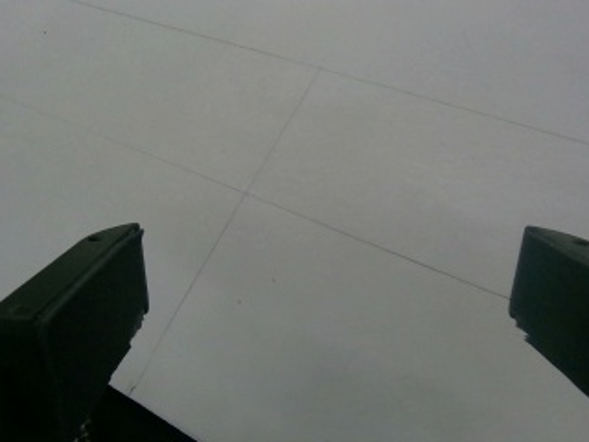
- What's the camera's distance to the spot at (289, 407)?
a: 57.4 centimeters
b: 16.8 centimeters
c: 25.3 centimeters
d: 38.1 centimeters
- b
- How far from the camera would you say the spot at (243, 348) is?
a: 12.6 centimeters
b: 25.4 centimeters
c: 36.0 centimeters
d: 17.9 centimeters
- d
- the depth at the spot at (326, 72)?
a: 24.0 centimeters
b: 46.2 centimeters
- a
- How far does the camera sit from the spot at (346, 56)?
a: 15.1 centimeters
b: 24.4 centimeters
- b
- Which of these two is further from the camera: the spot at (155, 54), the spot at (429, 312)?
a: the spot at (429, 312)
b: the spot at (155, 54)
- b
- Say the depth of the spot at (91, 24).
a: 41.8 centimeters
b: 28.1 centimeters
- b
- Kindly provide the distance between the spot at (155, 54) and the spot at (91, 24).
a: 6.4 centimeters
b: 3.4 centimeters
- a
